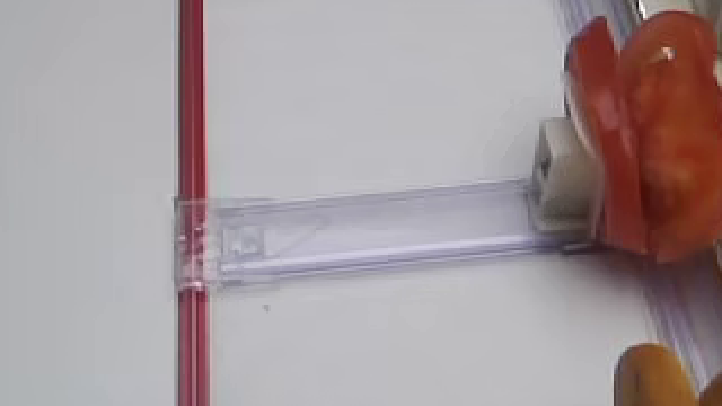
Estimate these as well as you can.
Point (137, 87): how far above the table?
around 0.0 inches
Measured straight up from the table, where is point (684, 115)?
around 1.9 inches
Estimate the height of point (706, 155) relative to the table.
around 2.0 inches
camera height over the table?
around 13.1 inches
